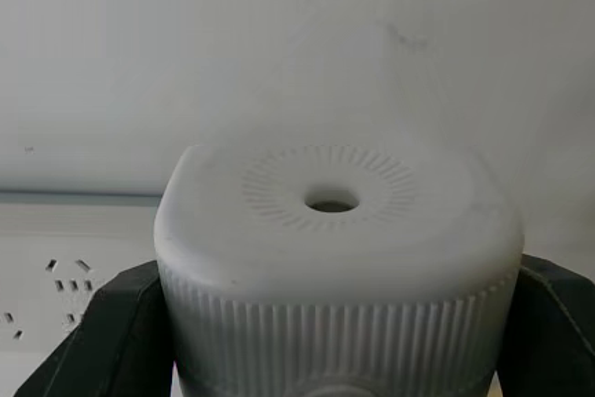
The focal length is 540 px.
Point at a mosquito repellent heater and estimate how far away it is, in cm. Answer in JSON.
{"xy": [338, 266], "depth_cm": 6.9}
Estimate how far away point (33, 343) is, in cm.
27.8
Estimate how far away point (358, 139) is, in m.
0.101
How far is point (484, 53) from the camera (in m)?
0.179
